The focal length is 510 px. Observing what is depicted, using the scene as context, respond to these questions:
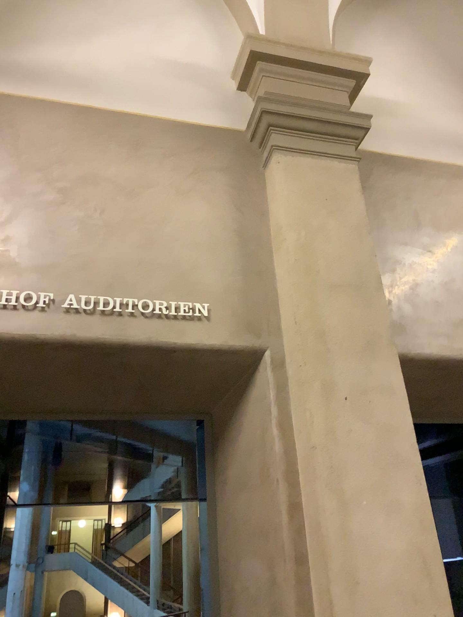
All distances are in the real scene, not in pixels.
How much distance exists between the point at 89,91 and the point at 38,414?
75.1 inches

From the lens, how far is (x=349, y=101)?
11.1ft

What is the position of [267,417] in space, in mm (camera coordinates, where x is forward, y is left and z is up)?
(2492, -180, -557)

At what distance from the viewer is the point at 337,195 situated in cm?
298

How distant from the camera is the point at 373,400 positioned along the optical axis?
2430 millimetres

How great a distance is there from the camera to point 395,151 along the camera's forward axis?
3578 millimetres

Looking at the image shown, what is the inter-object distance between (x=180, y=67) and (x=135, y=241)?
56.0 inches

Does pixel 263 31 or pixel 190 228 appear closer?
pixel 190 228

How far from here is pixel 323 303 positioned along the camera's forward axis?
103 inches

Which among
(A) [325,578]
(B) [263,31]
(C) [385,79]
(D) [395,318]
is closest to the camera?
(A) [325,578]

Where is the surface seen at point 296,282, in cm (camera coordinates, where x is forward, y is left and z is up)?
(264, -34, 10)

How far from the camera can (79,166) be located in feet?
9.25

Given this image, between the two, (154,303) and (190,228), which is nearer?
(154,303)

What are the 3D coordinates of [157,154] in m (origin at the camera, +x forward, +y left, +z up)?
(3.01, 0.43, 0.87)

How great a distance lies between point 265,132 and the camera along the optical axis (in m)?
3.08

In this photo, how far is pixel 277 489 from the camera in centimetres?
231

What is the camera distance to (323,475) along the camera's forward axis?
86.7 inches

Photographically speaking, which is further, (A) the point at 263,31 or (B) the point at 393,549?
(A) the point at 263,31

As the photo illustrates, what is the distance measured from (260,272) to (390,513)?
1339mm

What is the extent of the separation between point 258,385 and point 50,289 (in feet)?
3.69

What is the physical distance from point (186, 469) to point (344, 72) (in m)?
2.69

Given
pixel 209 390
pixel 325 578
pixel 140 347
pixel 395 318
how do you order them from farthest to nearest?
pixel 395 318, pixel 209 390, pixel 140 347, pixel 325 578

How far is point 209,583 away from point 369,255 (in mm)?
1970
